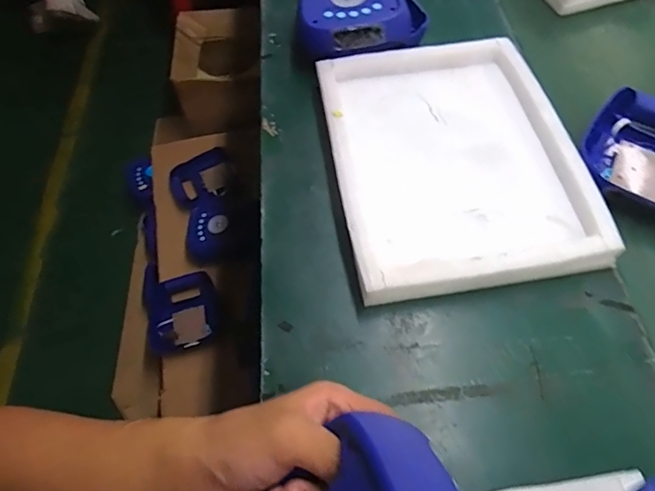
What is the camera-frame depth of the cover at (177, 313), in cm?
117.7
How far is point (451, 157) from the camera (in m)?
0.617
